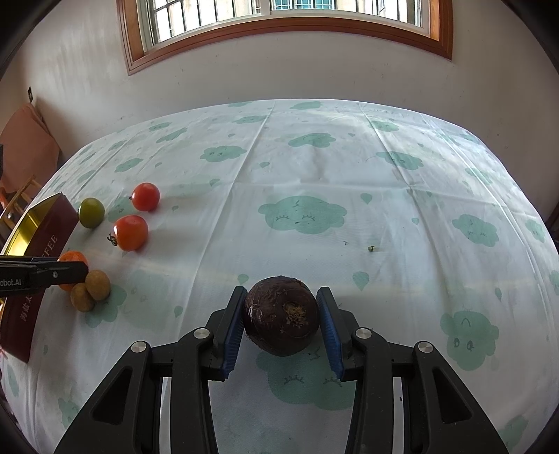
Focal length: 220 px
Prompt: Point [252, 335] closer than point [194, 245]?
Response: yes

Prompt: Depth of point [396, 155] from the viewer? A rough figure will do.
Response: 236 millimeters

Prompt: distance from point [194, 245] to point [396, 155]? A rough figure will do.
Response: 256 millimeters

Prompt: How far off is point [190, 106] from whoever took this picture? A rough figure will do.
Response: 845 millimeters

Prompt: please estimate depth for point [255, 119]
A rough figure will do.
Response: 341 millimeters

